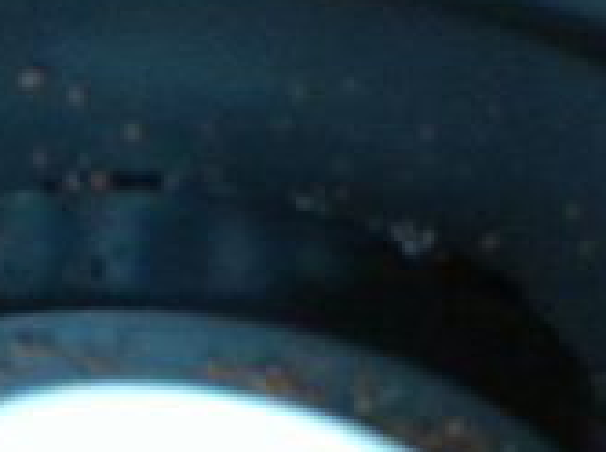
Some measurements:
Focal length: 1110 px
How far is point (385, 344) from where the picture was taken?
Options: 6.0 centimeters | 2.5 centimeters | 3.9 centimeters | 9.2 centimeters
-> 6.0 centimeters
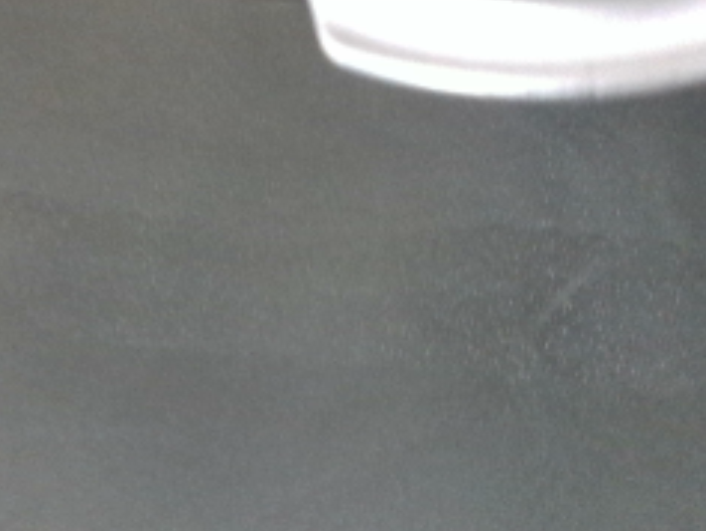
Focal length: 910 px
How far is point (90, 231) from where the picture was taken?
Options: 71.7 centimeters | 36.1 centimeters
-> 36.1 centimeters
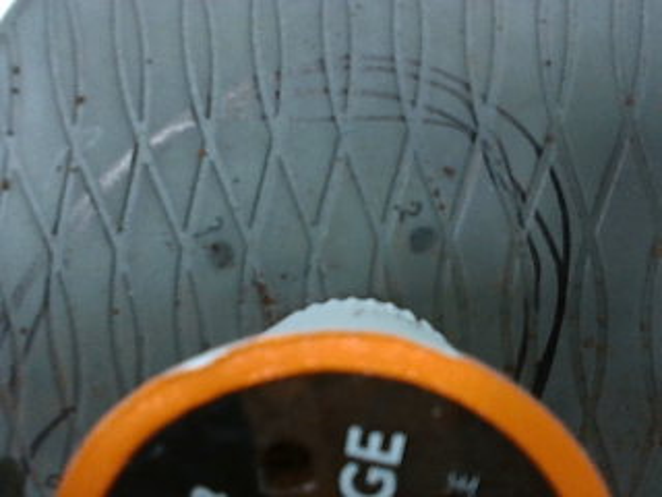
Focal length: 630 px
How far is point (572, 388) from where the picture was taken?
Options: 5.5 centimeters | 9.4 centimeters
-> 9.4 centimeters
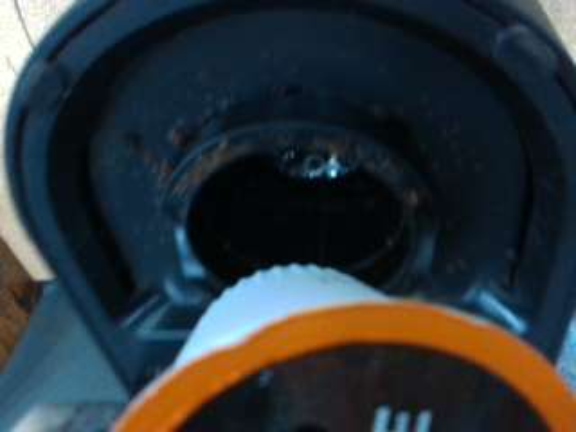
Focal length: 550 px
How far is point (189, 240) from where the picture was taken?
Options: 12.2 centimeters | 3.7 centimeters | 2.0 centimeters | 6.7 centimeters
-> 12.2 centimeters
